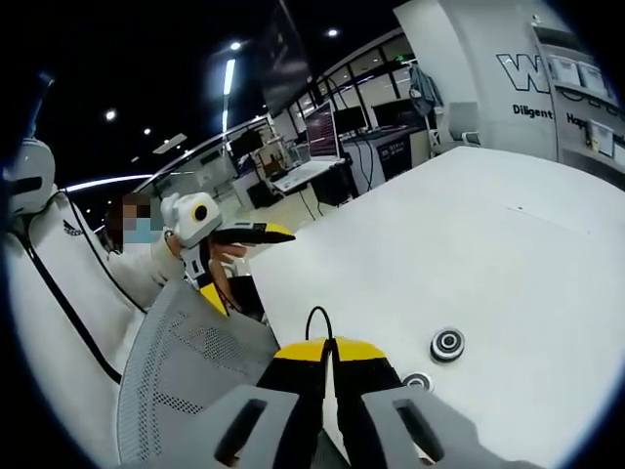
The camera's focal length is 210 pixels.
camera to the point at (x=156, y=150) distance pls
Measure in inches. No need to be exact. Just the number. 132
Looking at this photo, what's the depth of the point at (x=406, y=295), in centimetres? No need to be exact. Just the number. 29
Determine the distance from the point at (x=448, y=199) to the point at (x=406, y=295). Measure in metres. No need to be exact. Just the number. 0.34
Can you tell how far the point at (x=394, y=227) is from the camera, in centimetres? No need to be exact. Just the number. 46
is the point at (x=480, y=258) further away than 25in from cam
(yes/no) no
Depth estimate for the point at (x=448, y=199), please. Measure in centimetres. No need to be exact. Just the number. 47
